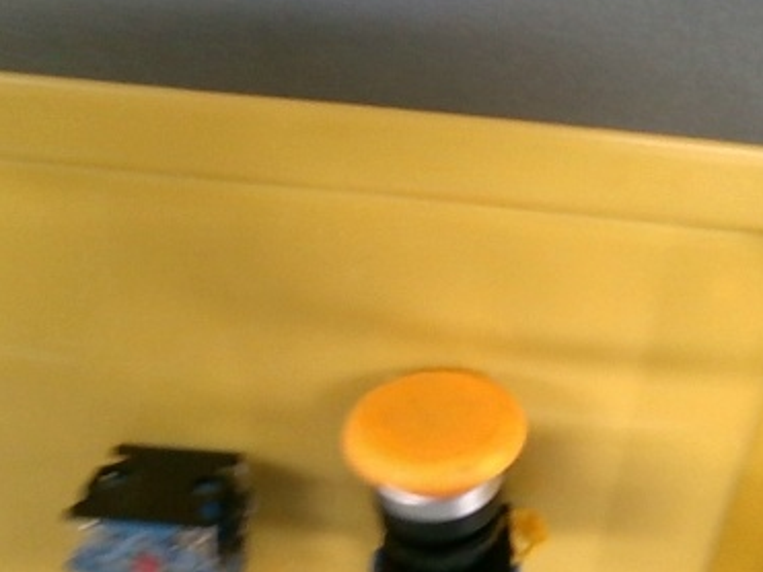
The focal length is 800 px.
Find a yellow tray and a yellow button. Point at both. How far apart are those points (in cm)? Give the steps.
Yellow tray: at (27, 272), depth: about 18.2 cm
Yellow button: at (430, 435), depth: about 17.2 cm
Gap in the image plane: about 10.0 cm
Depth gap = 18.2 - 17.2 = 1.0 cm
Total distance = sqrt(gap in the image plane^2 + depth gap^2) = sqrt(10.0^2 + 1.0^2) = 10.0 cm
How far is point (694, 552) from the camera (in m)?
0.21
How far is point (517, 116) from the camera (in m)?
0.16
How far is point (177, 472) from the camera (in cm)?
19.5
